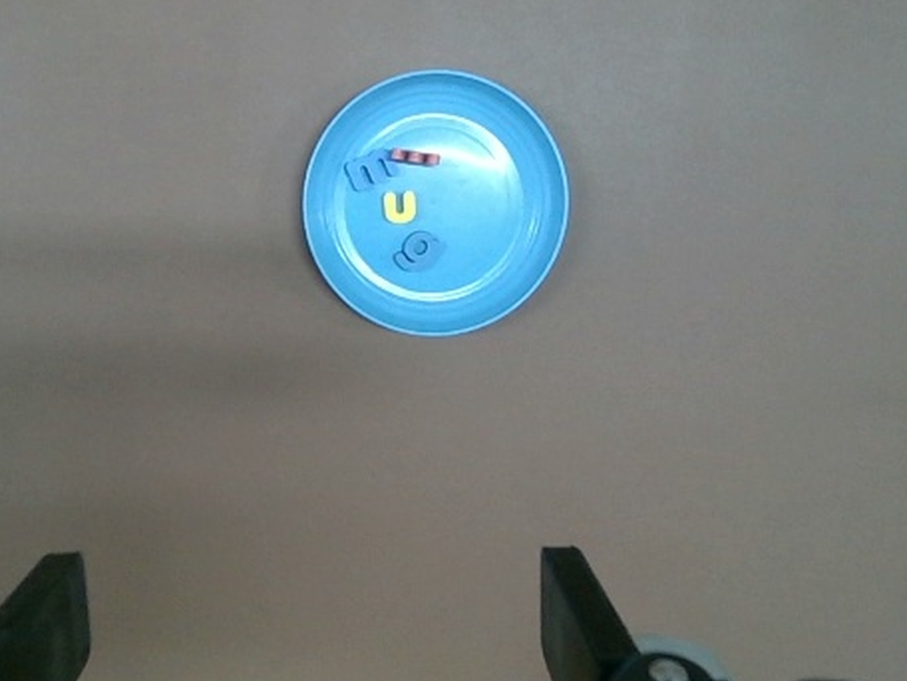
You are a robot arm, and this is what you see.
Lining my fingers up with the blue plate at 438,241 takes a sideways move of 2.8 in right.
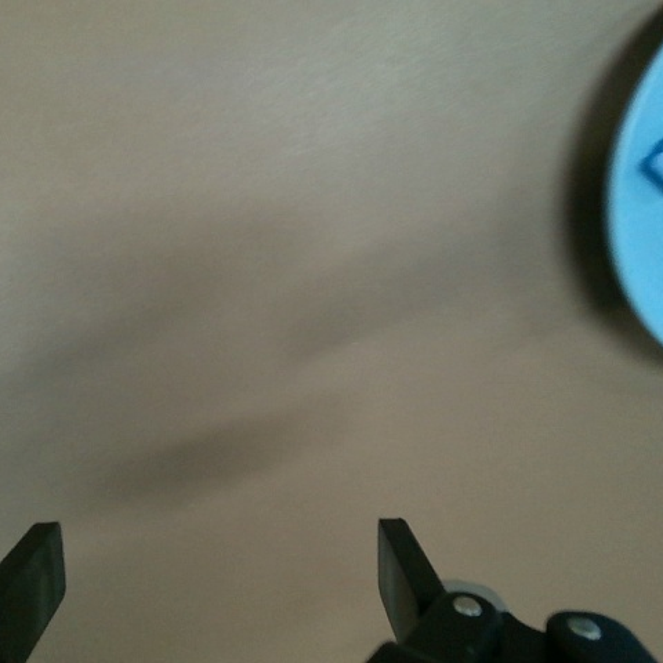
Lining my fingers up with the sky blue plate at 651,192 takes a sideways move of 7.6 in right.
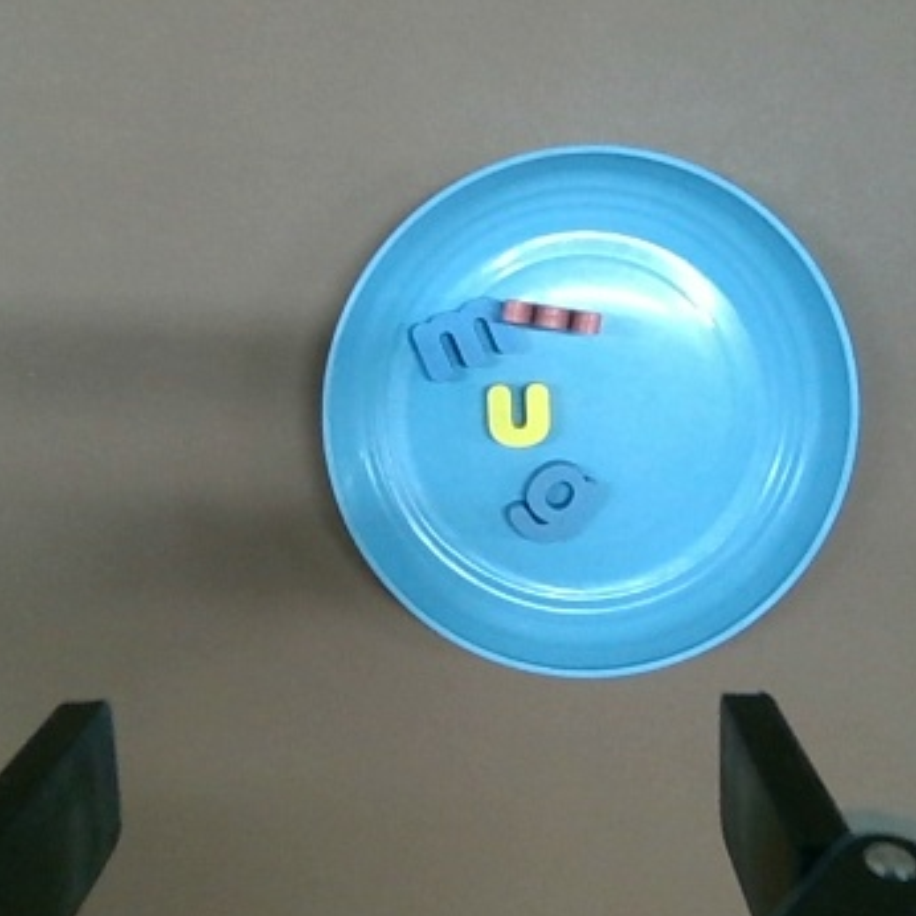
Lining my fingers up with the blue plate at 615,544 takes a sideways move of 2.5 in right.
